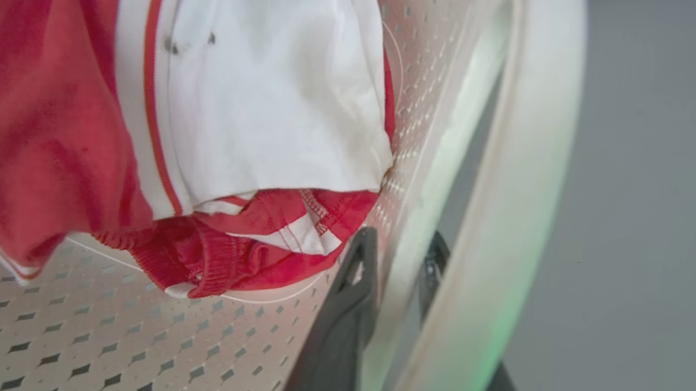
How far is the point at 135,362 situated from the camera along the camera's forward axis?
19.4cm

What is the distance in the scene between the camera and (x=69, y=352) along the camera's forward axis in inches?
7.50

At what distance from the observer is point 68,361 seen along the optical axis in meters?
0.187

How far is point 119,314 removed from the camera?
213 mm

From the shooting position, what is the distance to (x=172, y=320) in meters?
0.217

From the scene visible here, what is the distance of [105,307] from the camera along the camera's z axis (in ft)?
0.703

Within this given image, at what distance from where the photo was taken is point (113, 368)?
7.47 inches

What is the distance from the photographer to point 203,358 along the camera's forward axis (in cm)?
20.1

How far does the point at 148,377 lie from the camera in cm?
18.8
